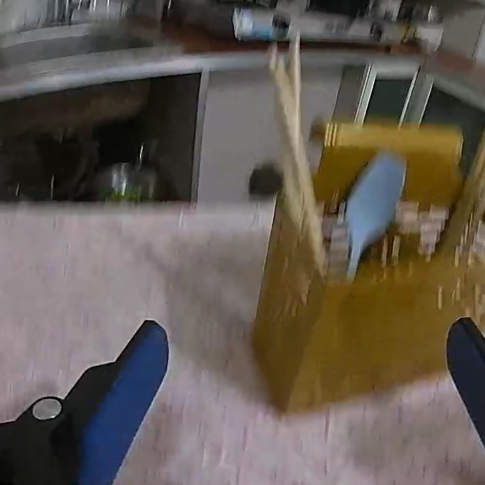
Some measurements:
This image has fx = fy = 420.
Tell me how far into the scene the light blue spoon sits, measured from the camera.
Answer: approximately 24.7 centimeters
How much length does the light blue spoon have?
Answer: approximately 6.5 centimeters
